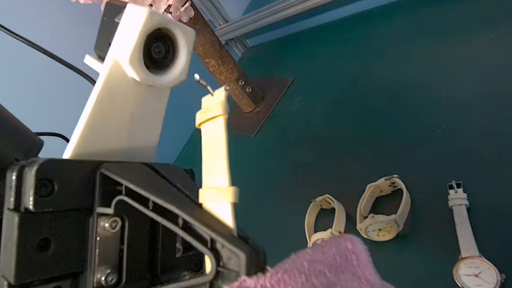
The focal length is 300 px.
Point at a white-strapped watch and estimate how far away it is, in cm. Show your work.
Position in the image: (376, 227)
Edge pixels: (372, 239), (395, 175)
Size in pixels = √((395 - 372)² + (239 - 175)²) = 68 px
Physical size ≈ 7.5 cm
Distance from the camera = focal length · physical size / size in pixels = 300 · 7.5 / 68 = 33.1 cm
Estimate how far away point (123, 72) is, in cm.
14.3
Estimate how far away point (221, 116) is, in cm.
11.7
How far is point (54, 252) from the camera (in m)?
0.129
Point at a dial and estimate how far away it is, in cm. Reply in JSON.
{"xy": [476, 273], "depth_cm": 24.2}
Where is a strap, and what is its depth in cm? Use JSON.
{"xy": [323, 201], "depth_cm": 37.4}
